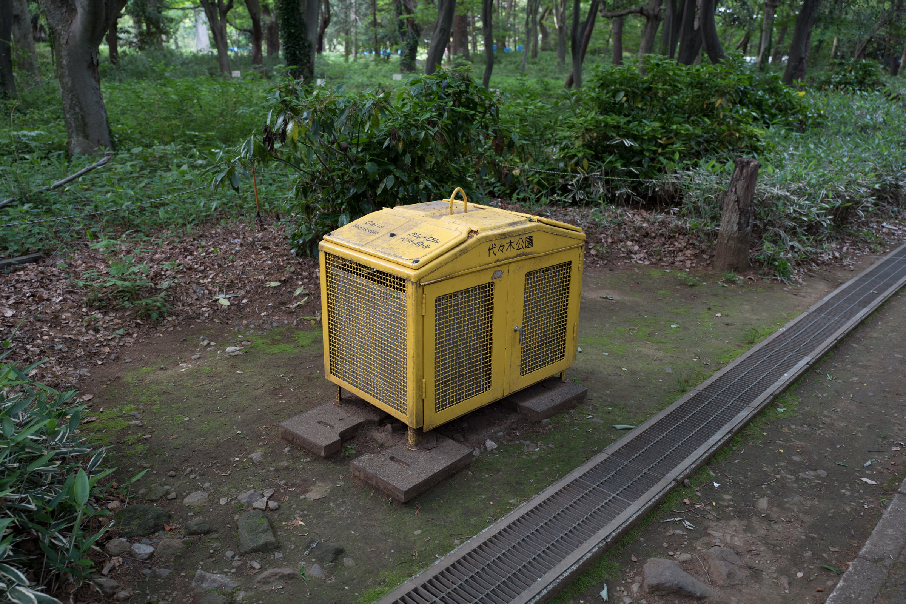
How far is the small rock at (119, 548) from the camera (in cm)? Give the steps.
Edge pixels: (104, 546), (131, 546)
Actual size ≈ 12.5 cm
Apparent size = 131 − 104 = 27 px
Focal length ≈ 580 px
Depth = focal length × actual size ÷ apparent size = 580 × 12.5 ÷ 27 = 268.5 cm
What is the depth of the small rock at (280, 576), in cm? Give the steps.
Edge pixels: (255, 581), (299, 572)
Actual size ≈ 20.4 cm
Apparent size = √((299 − 255)² + (581 − 572)²) = 45 px
Depth = focal length × actual size ÷ apparent size = 580 × 20.4 ÷ 45 = 262.9 cm
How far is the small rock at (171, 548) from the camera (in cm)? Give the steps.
Edge pixels: (156, 548), (187, 548)
Actual size ≈ 15.2 cm
Apparent size = 187 − 156 = 31 px
Depth = focal length × actual size ÷ apparent size = 580 × 15.2 ÷ 31 = 284.4 cm
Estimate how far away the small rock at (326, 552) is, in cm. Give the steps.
Edge pixels: (312, 550), (344, 550)
Actual size ≈ 15.5 cm
Apparent size = 344 − 312 = 32 px
Depth = focal length × actual size ÷ apparent size = 580 × 15.5 ÷ 32 = 280.9 cm
